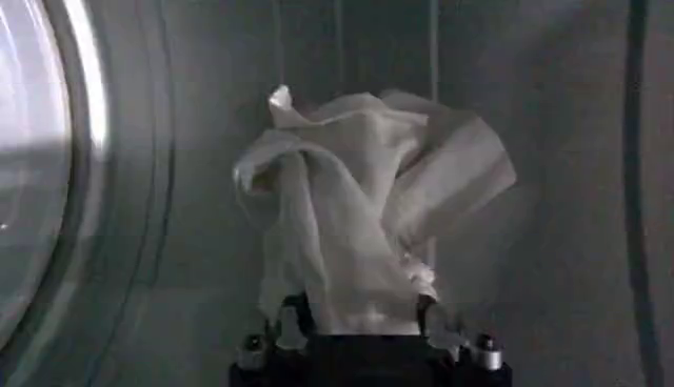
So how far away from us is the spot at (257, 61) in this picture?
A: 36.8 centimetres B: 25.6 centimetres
B
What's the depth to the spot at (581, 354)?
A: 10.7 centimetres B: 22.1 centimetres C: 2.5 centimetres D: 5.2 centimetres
B
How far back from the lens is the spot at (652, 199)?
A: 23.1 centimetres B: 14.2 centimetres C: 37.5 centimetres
A
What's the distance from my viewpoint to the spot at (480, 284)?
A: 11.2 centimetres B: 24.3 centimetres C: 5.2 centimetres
B
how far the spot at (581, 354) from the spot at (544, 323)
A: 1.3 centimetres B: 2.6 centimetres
B
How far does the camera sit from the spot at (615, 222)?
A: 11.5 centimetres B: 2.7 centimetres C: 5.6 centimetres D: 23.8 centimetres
D
